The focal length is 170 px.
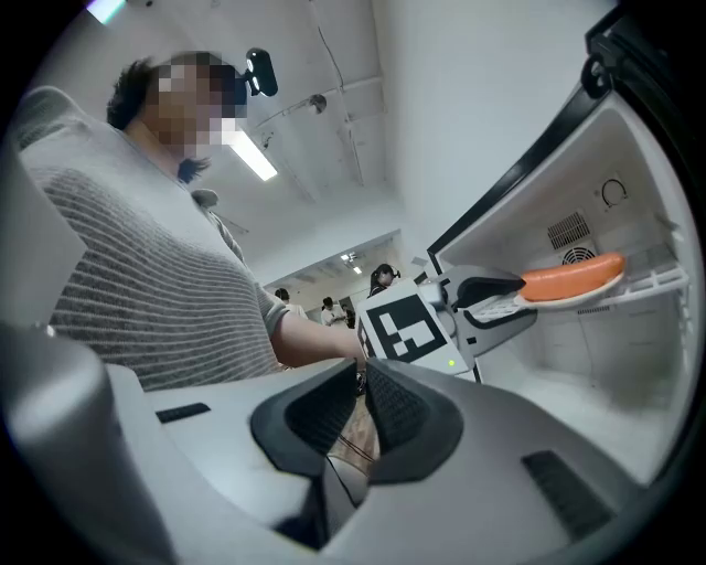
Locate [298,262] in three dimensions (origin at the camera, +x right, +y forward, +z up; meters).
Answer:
(-1.006, 2.837, 0.305)

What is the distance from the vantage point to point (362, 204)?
8.960 feet

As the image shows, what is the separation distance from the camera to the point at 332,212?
9.171 ft

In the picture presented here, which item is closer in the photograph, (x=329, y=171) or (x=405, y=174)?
(x=405, y=174)

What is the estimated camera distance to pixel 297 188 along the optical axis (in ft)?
8.214

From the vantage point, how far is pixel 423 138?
1.209 m

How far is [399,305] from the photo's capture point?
135 mm

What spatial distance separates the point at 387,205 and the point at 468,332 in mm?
2872

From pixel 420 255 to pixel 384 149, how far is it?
5.539ft

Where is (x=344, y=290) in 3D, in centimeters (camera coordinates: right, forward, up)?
(-28.7, 441.0, -30.4)

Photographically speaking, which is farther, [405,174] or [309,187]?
[309,187]

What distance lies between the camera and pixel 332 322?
130.99 inches

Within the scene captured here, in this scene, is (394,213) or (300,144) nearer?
(300,144)

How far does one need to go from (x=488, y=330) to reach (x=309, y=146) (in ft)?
8.452

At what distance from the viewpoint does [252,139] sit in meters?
1.122

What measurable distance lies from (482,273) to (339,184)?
3102mm

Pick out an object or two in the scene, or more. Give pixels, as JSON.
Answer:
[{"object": "plate", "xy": [597, 294]}]

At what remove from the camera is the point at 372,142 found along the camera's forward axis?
1929mm
